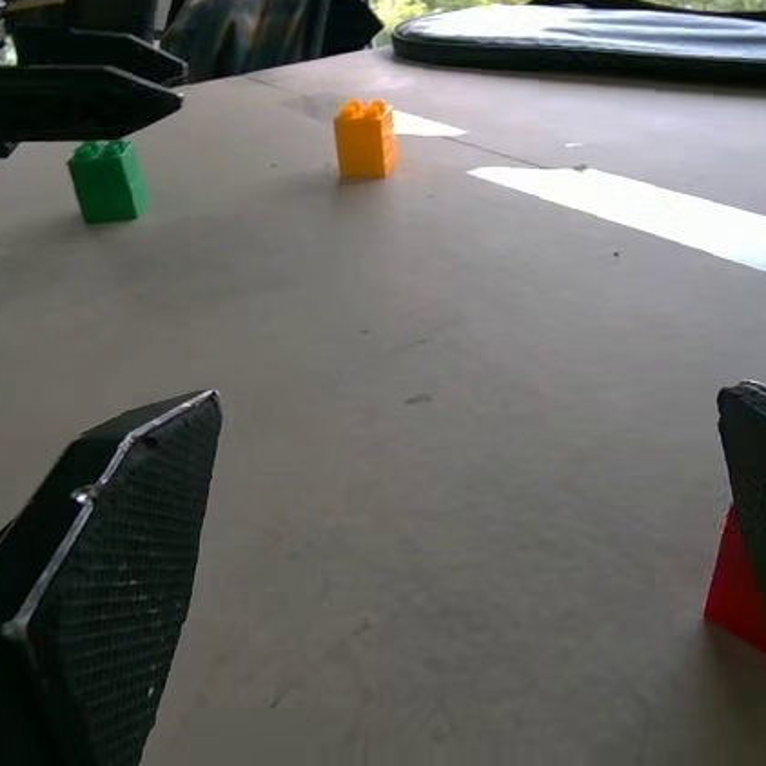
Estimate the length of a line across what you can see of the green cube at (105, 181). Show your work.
Real size ~ 3.8 cm
Edge pixels: (74, 189), (142, 174)
Size in pixels = sqrt((142 - 74)**2 + (189 - 174)**2) = 70 px
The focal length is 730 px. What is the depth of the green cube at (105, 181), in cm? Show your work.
Distance from the camera = focal length * real size / size in pixels = 730 * 3.8 / 70 = 39.6 cm
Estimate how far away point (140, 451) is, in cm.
7.9
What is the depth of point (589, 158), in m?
0.47
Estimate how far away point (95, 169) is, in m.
0.40
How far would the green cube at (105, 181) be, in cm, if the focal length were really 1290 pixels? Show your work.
Distance from the camera = focal length * real size / size in pixels = 1290 * 3.8 / 70 = 70.0 cm
